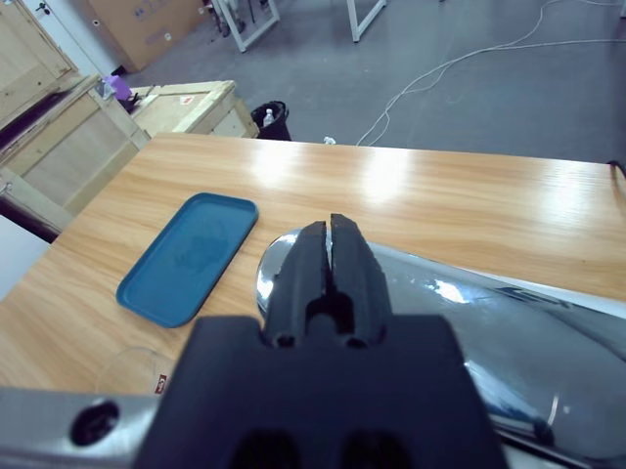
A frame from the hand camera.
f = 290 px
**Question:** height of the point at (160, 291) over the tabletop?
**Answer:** 0.000 m

